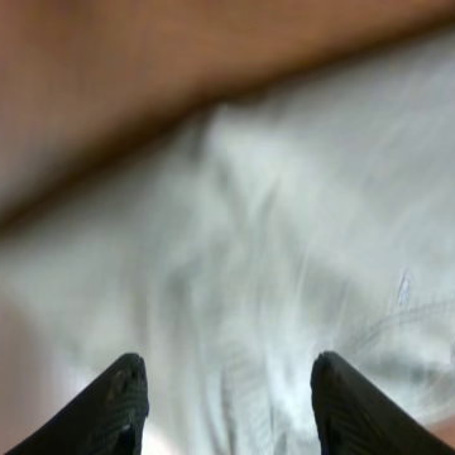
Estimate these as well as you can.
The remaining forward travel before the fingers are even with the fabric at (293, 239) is 0.146 meters.
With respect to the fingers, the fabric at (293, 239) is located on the right.
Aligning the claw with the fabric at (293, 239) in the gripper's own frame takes 0.038 meters to the right and 0.041 meters down.
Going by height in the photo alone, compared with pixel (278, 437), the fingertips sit higher.
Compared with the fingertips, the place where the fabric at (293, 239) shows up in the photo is higher.
